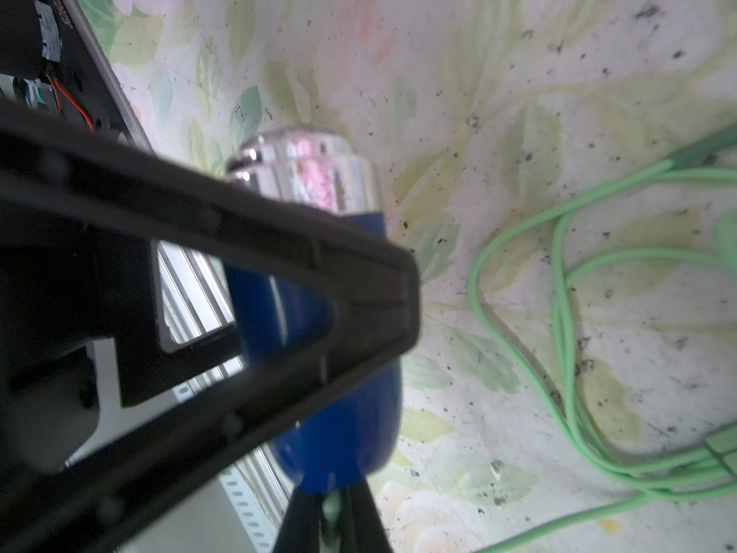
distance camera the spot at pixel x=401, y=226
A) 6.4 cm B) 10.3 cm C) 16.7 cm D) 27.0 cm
C
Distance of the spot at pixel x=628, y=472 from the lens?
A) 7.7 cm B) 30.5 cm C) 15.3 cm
C
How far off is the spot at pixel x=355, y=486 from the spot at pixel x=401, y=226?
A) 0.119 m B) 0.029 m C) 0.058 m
A
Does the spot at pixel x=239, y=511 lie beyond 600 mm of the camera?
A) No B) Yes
A
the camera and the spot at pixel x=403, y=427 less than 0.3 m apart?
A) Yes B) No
A
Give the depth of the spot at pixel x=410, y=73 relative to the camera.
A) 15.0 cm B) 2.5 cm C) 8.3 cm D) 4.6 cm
A
